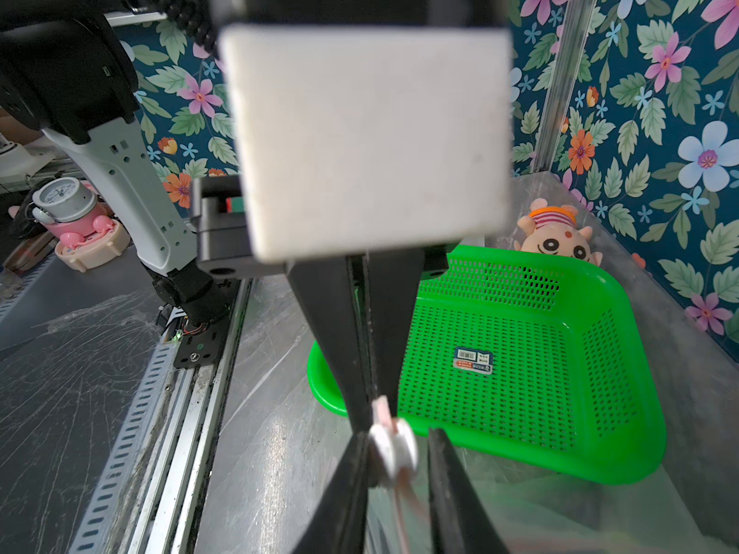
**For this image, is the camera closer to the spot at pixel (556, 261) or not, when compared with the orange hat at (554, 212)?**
Yes.

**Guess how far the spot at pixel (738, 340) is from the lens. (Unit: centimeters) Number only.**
40.4

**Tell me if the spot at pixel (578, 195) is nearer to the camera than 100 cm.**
Yes.

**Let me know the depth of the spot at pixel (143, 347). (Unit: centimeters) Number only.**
56.2

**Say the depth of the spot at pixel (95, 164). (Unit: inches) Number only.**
12.6

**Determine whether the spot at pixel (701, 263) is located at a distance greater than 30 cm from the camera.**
Yes.

